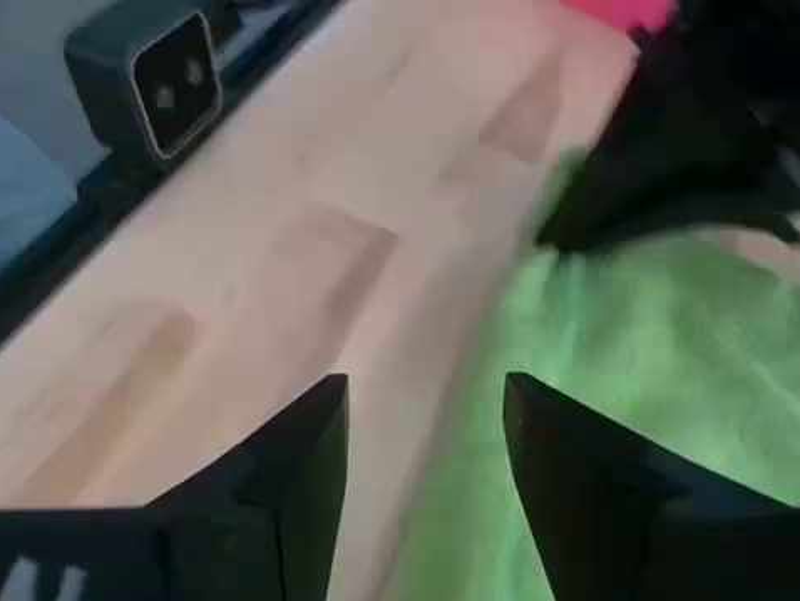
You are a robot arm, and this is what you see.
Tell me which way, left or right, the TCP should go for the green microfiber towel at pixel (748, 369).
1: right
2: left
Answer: 1
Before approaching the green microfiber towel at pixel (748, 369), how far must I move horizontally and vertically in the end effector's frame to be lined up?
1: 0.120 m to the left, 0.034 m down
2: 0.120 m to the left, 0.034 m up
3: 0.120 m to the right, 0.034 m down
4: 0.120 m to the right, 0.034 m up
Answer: 3
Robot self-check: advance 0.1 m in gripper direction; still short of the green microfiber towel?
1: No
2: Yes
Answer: 1
